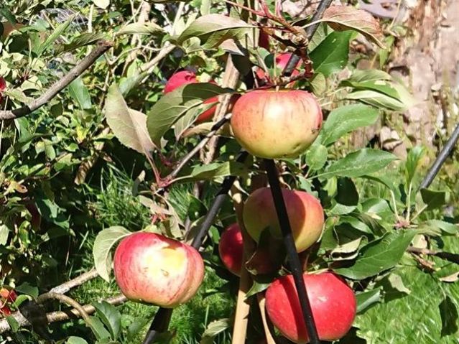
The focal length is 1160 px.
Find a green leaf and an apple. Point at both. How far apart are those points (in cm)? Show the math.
Green leaf: at (378, 255), depth: about 103.9 cm
Apple: at (157, 269), depth: about 95.6 cm
Gap in the image plane: about 19.4 cm
Depth gap = 103.9 - 95.6 = 8.3 cm
Straight-line distance = sqrt(gap in the image plane^2 + depth gap^2) = sqrt(19.4^2 + 8.3^2) = 21.1 cm
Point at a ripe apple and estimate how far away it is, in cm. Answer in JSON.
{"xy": [276, 122], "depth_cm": 85.4}
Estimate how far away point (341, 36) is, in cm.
96.6
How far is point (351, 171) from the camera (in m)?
1.088
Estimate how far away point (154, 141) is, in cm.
97.2
